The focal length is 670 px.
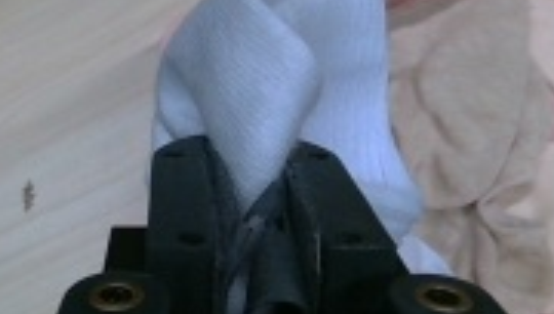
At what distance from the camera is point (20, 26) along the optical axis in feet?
1.187

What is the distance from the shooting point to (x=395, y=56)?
33.9cm

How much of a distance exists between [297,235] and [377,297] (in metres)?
0.015

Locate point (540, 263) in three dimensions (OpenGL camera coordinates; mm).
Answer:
(116, -48, -319)

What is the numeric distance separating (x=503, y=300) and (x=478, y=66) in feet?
0.355

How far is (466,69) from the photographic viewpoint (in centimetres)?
33.2

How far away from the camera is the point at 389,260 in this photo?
0.082m

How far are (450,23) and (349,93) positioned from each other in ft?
0.747

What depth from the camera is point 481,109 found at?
0.327 meters

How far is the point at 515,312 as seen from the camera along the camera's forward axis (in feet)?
1.021

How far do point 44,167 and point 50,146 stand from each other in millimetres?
12

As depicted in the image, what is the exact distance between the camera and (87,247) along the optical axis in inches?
12.82

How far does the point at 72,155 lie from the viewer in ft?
1.116

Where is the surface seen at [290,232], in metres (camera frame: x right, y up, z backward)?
(0.002, -0.011, -0.096)

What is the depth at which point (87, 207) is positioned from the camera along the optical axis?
332 millimetres

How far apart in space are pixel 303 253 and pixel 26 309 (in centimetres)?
26.7

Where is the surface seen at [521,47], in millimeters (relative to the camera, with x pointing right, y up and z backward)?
(114, 52, -335)

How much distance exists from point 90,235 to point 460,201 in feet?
0.579
